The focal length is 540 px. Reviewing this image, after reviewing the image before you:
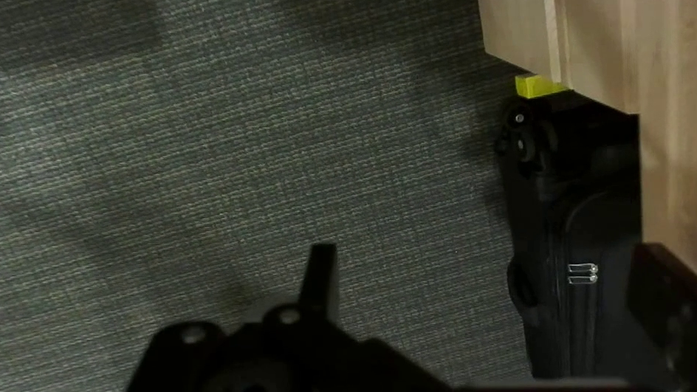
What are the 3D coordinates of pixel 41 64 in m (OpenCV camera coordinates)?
(-0.448, -0.193, 0.836)

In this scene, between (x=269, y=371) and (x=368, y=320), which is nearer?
(x=269, y=371)

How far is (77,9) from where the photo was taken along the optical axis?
2.660 ft

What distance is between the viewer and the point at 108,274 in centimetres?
96.0

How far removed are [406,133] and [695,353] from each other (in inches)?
30.68

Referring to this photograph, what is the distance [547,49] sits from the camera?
52.4cm

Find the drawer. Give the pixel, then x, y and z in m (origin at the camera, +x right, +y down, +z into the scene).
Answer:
[681, 92], at (0.105, -0.033, 0.164)

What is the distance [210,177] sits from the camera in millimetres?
905

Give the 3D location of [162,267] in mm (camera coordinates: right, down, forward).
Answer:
(-319, 125, 959)

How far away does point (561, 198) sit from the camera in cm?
71.7

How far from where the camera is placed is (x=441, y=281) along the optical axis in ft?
3.248

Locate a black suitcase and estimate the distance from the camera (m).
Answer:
(574, 241), 0.713 m

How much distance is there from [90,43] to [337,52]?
1.177 ft

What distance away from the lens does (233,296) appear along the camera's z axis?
3.228ft

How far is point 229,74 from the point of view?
2.786 feet

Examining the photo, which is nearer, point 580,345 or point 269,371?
point 269,371

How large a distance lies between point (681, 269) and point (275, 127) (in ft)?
2.568

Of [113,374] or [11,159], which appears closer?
[11,159]

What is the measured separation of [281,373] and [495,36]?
67.2 cm
